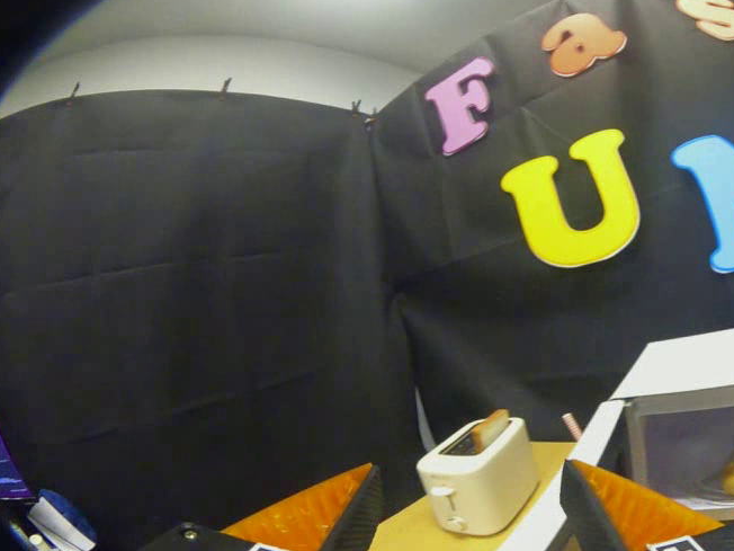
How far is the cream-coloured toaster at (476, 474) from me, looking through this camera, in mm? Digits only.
398
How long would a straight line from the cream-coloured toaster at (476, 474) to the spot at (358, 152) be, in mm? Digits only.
1071
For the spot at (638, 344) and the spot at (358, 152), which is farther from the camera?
spot at (358, 152)
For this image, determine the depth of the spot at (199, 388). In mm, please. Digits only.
718
